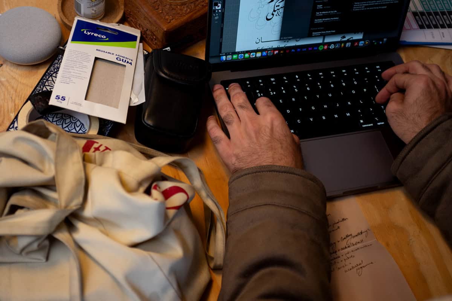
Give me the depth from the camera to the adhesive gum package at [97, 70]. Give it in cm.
88.9 cm
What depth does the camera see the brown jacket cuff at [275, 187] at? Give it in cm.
79.3 cm
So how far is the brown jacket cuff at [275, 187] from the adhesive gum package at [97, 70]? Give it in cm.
32.1 cm
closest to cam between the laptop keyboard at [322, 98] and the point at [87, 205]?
the point at [87, 205]
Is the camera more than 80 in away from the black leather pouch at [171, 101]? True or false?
false
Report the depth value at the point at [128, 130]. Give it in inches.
35.2 in
